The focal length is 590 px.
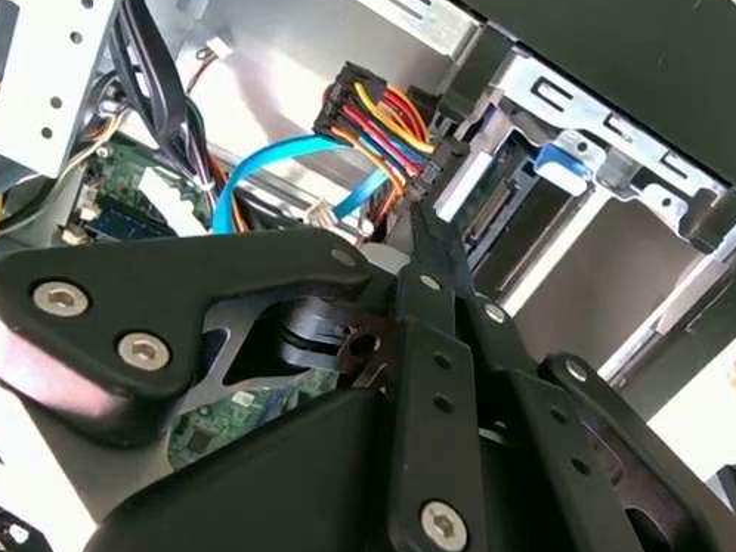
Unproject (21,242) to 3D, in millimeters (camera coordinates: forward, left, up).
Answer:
(361, 212, 20)

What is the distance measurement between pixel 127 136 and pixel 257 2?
105mm

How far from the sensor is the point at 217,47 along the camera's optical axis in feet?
1.017

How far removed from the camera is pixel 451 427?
3.21 inches

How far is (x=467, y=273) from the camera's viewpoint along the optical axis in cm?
14.5

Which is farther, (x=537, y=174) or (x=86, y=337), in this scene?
(x=537, y=174)

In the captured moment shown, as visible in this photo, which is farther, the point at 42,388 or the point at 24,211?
the point at 24,211

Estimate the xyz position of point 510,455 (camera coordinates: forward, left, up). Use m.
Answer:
(0.093, -0.023, -0.029)

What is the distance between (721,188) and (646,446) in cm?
10.7

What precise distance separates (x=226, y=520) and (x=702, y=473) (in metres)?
0.518

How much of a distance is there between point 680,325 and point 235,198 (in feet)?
0.661

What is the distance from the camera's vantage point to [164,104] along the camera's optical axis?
0.212 meters

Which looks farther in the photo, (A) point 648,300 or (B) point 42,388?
(A) point 648,300

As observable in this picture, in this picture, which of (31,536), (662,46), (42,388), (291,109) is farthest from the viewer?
(31,536)

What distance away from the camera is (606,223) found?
28.5 centimetres

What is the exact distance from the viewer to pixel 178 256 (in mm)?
94

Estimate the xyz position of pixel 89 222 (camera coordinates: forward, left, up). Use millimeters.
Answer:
(325, 153, 30)

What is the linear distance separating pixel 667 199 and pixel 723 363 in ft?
0.973

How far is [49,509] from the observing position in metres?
0.070

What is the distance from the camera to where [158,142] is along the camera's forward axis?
253mm

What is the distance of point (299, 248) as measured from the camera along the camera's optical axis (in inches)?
4.43

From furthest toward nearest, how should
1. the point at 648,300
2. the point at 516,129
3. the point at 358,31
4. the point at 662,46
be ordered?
1. the point at 358,31
2. the point at 648,300
3. the point at 516,129
4. the point at 662,46

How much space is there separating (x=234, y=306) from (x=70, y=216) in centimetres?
27.5
